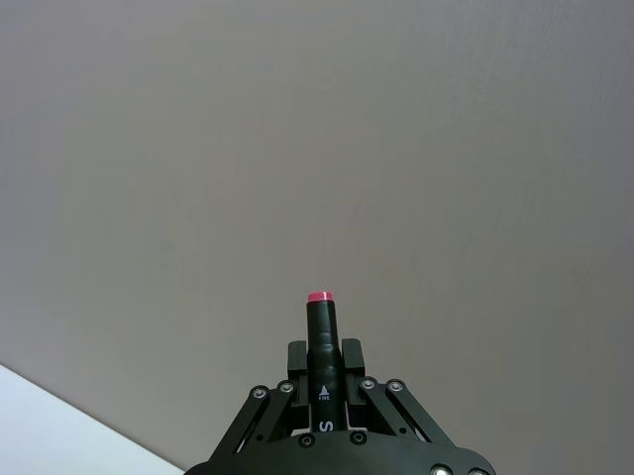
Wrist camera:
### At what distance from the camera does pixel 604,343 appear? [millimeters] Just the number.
197

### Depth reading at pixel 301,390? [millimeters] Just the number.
141

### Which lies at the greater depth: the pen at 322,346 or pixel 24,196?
pixel 24,196

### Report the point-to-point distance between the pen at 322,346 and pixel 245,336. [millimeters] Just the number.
170

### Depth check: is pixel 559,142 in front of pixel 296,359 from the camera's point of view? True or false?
false

